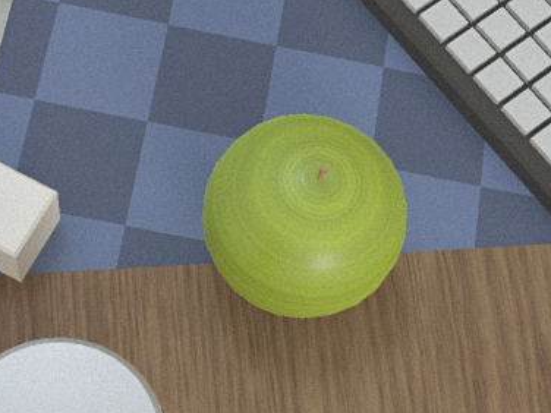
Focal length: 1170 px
If I'm looking through this camera, how far away is the block located at 3,218? Answer in a sentence.
The block located at 3,218 sits about 45.6 cm away.

Checking: how far is the spot at 202,177 from my camera right now? Answer in a sentence.
It's roughly 51.0 cm from the lens.

I need to know which of the spot at 348,265 and the spot at 433,132 is farther from the camera. Answer in a sentence.
The more distant is the spot at 433,132.

